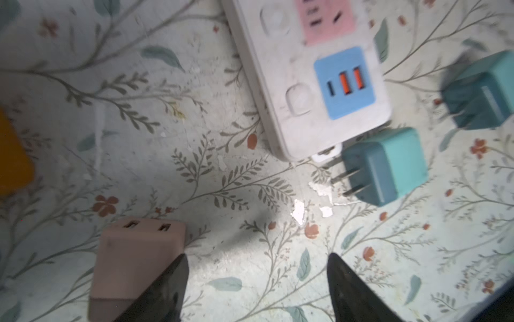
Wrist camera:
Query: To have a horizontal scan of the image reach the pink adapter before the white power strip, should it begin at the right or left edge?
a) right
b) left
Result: b) left
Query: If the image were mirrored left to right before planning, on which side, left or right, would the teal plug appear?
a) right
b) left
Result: b) left
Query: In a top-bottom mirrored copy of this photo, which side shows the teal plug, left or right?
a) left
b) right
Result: b) right
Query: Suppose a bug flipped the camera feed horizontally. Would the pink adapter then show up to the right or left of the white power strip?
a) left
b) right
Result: b) right
